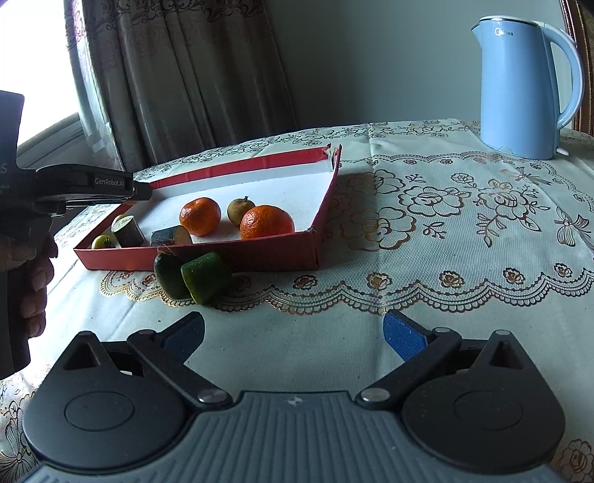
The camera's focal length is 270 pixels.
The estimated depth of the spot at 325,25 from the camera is 87cm.
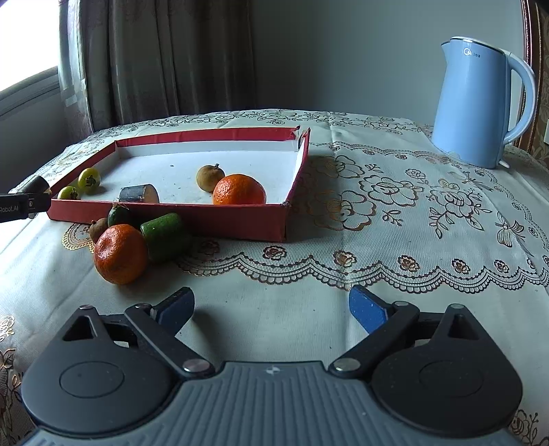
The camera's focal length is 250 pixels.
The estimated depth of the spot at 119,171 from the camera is 33cm.
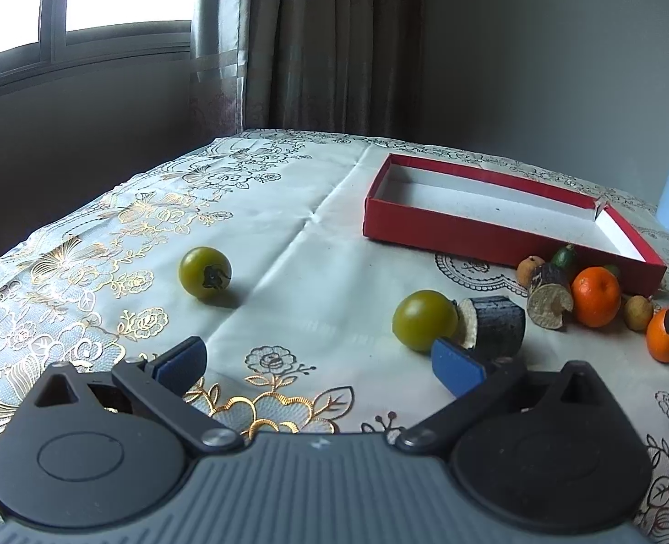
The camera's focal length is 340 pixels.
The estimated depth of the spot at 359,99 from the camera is 94cm.
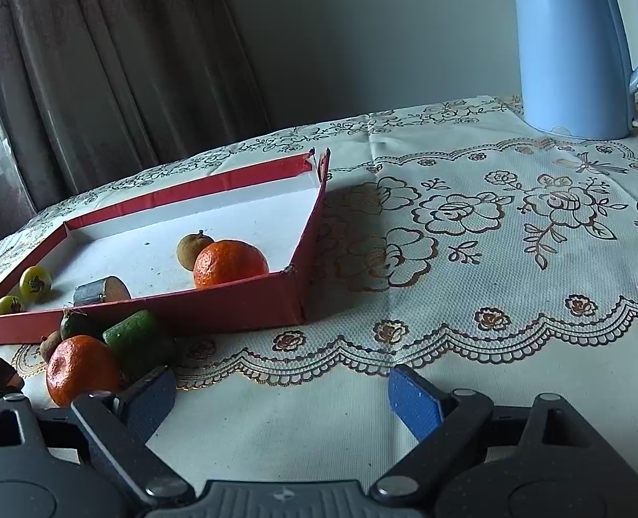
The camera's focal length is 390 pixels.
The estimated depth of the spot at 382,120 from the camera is 53cm.
